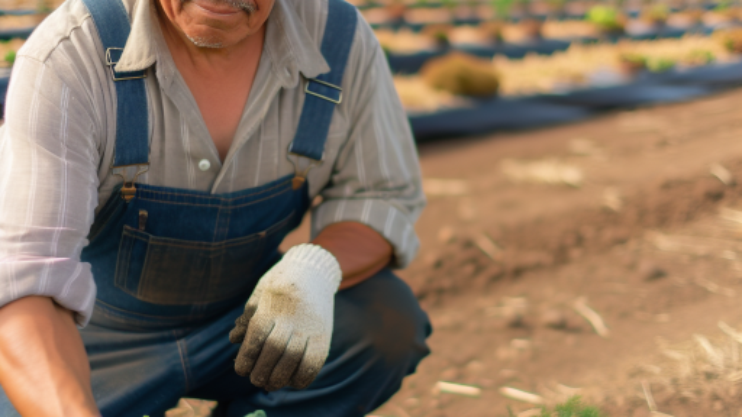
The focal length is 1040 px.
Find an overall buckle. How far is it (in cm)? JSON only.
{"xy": [299, 170], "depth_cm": 142.1}
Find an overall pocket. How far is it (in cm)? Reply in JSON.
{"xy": [189, 267], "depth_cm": 139.5}
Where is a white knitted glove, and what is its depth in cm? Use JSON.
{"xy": [289, 320], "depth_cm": 129.0}
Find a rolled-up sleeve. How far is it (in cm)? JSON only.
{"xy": [376, 157], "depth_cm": 146.7}
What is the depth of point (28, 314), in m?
1.182
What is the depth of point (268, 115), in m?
1.388
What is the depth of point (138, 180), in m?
1.314
